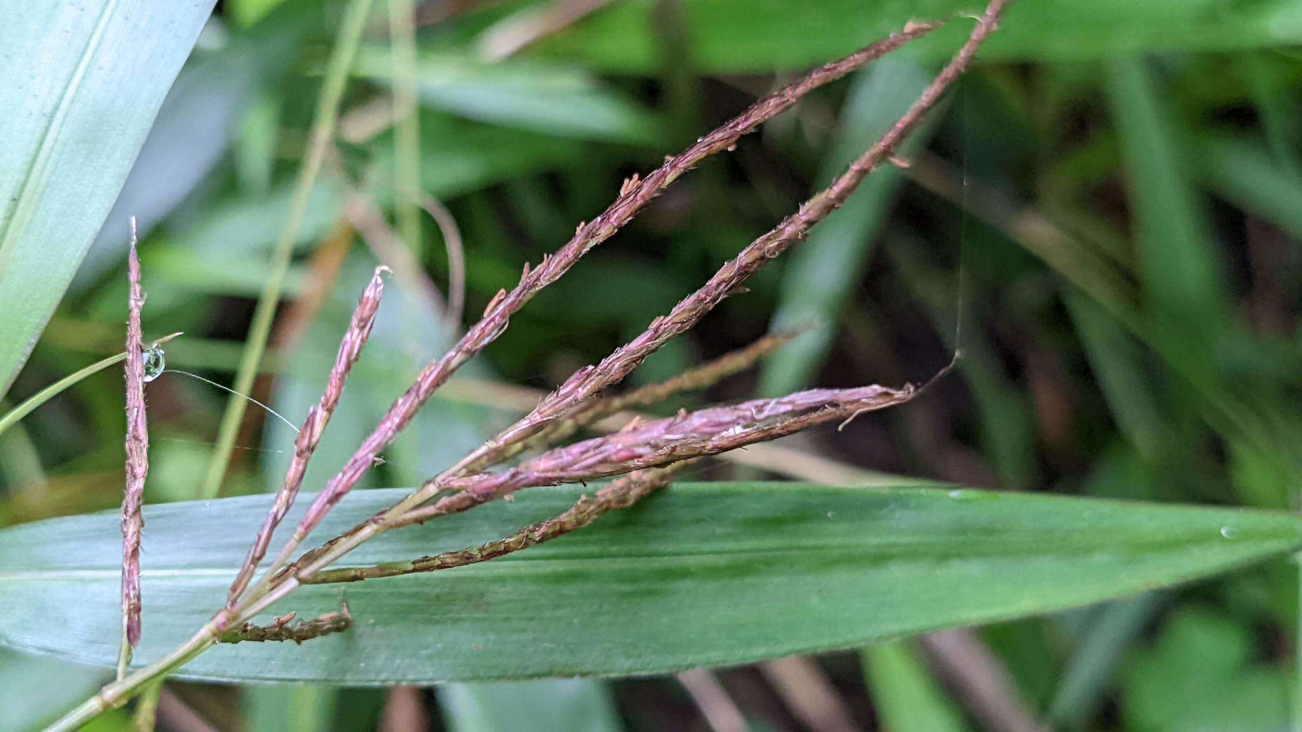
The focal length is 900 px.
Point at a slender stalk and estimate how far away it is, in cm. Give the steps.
Location: (552, 274)
Edge pixels: (271, 565), (938, 23)
Apparent size = √((938 − 271)² + (565 − 23)²) = 859 px
True size ≈ 8.0 cm
Distance = focal length × true size / apparent size = 900 × 8.0 / 859 = 8.4 cm
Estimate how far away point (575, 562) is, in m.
0.11
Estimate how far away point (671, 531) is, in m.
0.11
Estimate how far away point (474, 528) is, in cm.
10.7
